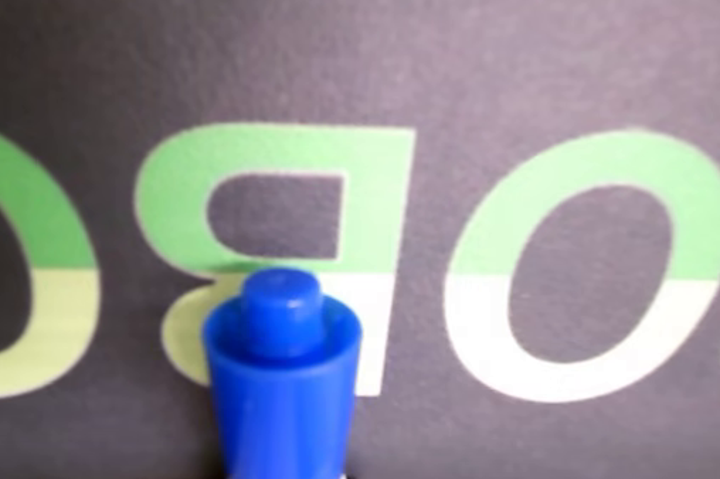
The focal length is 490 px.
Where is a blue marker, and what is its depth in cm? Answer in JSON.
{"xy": [282, 343], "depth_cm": 5.4}
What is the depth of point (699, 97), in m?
0.057
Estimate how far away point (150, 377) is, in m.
0.070
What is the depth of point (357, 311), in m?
0.067
